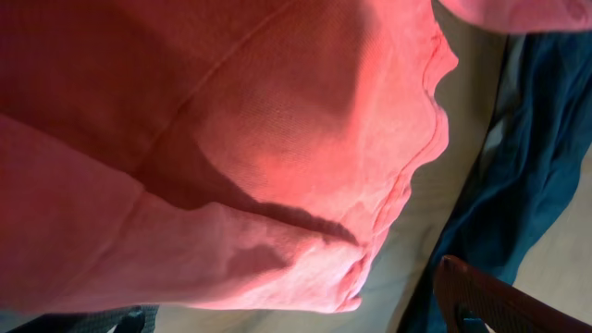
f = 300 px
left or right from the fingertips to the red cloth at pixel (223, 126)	Left.
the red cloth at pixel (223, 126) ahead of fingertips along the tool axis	2 centimeters.
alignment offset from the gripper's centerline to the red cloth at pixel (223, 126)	Left by 2 centimeters / up by 4 centimeters.
